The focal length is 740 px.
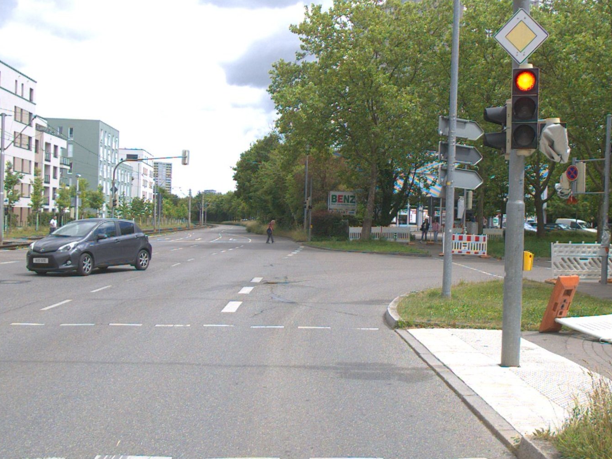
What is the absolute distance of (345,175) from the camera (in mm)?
52988

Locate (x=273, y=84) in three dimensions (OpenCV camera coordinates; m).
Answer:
(-1.95, -8.23, 43.88)

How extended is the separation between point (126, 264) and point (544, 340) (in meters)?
14.2

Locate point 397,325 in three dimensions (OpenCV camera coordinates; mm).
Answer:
(1359, 1357, 11005)

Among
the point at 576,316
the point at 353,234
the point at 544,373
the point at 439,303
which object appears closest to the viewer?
the point at 544,373

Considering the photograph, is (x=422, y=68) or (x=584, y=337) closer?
(x=584, y=337)

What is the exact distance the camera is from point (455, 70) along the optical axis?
13.9m

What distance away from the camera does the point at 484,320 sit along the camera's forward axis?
11.2m

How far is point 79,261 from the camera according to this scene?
19.8m

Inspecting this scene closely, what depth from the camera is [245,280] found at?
61.9ft

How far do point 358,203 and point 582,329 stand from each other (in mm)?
45073

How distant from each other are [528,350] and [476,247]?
108ft

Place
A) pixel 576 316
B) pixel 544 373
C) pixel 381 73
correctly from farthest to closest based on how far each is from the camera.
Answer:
pixel 381 73 > pixel 576 316 > pixel 544 373

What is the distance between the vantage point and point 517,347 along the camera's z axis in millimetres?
9278

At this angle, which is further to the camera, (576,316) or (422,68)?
(422,68)

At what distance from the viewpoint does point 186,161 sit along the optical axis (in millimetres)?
52851

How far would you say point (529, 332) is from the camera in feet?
34.9

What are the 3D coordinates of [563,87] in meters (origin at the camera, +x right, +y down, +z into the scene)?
(12.03, -6.34, 34.38)

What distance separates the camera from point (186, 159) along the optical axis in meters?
52.8

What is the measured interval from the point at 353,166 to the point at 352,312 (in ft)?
121

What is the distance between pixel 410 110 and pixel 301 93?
6.32m

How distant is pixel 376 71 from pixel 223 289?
2691 cm

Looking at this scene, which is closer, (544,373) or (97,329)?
(544,373)
